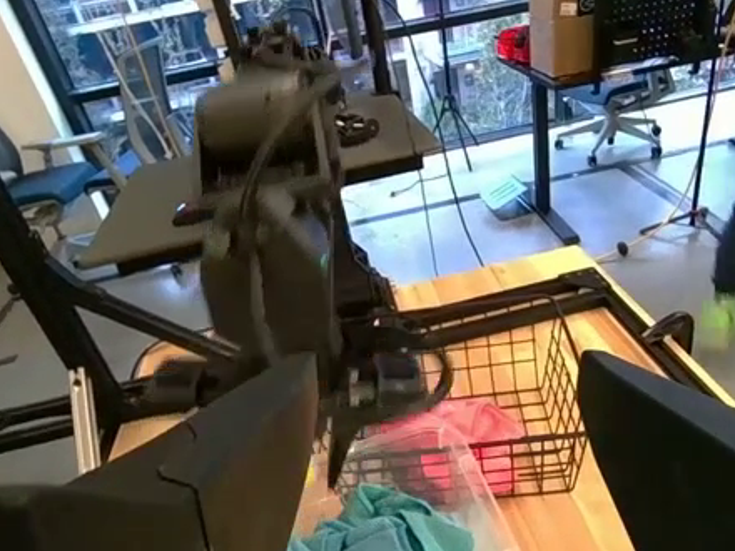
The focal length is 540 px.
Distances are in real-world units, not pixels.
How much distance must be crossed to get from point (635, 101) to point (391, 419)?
354.8 cm

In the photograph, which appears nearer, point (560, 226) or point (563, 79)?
point (563, 79)

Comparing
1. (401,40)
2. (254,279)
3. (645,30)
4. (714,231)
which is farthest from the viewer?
(401,40)

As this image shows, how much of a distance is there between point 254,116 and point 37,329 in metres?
3.137

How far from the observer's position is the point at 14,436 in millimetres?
795

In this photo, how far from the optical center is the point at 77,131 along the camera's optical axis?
3.481 meters

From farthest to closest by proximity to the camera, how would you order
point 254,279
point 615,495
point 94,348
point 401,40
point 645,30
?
point 401,40 → point 645,30 → point 94,348 → point 254,279 → point 615,495

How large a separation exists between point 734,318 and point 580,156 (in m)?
1.809

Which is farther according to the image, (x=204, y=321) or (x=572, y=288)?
(x=204, y=321)

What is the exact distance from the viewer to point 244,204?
0.265m

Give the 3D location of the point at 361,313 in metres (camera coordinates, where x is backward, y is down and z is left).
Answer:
(-0.740, 0.051, 0.006)

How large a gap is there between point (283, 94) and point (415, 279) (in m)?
2.230

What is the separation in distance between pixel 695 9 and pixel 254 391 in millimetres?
2580

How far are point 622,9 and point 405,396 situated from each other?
2.225 metres

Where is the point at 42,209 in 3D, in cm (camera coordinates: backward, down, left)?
(-302.0, -35.5, 174.4)

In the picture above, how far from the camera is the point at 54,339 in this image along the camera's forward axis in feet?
2.289

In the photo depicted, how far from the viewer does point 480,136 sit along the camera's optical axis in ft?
12.053

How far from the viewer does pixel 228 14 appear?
2.214 meters

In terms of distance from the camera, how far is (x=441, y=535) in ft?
1.315

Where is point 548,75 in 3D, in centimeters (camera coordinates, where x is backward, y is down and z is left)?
(-230.4, -86.9, -79.1)

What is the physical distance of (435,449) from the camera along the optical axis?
0.477 metres

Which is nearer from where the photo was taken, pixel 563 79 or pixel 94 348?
pixel 94 348

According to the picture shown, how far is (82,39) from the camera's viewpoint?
3.277 m
